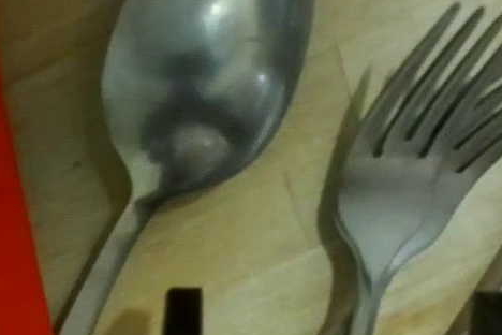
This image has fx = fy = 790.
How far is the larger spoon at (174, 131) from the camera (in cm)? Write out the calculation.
Actual size ≈ 3.4 cm
Edge pixels: (103, 110), (257, 156)
Size in the image = √((257 - 103)² + (156 - 110)²) = 161 px
Distance = focal length · actual size / size in the image = 790 · 3.4 / 161 = 16.7 cm
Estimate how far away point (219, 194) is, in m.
0.185
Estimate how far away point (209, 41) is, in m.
0.158
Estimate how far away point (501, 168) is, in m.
0.204
